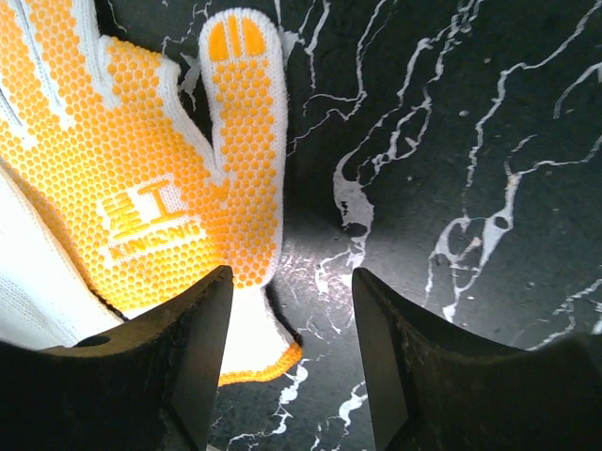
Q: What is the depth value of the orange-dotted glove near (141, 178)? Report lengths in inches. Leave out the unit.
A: 6.2
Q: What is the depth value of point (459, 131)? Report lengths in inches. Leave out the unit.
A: 5.8
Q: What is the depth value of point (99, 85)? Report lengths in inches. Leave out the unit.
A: 5.6
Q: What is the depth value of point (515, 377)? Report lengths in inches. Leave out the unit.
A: 1.7
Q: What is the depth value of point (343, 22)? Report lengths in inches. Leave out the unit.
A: 5.5
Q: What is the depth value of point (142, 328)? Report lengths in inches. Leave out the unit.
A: 3.3
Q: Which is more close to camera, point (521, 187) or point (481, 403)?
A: point (481, 403)
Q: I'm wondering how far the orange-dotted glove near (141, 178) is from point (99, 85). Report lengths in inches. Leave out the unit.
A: 1.5
